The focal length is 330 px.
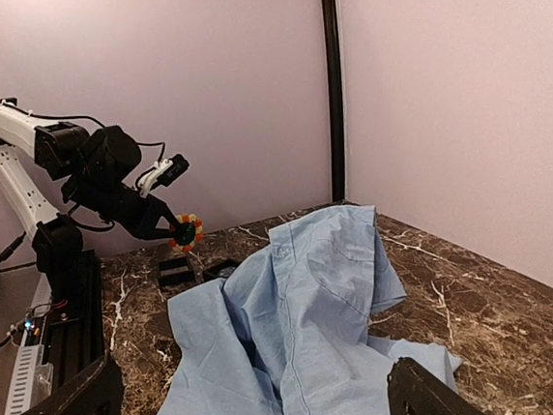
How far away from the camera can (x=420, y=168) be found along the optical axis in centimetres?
73.6

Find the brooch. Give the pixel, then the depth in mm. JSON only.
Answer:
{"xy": [188, 235], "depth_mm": 551}

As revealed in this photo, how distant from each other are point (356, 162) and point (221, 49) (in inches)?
19.20

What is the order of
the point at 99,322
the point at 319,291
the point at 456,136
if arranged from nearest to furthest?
the point at 319,291, the point at 99,322, the point at 456,136

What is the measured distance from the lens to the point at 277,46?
828 millimetres

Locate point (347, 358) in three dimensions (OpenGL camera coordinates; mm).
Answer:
(66, -136, -276)

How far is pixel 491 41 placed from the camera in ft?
1.62

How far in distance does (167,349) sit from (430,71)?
2.431 ft

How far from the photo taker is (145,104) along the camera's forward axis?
702 mm

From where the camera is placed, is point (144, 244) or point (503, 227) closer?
point (503, 227)

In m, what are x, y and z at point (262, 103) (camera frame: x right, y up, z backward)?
(-0.035, 0.273, -0.847)

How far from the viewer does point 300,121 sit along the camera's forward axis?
919 mm

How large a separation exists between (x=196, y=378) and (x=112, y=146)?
302 millimetres

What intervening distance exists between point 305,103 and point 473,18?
0.52 m

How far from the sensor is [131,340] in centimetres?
42.7

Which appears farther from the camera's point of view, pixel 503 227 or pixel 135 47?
pixel 135 47

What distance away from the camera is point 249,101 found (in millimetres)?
829

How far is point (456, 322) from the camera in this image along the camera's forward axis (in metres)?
0.43
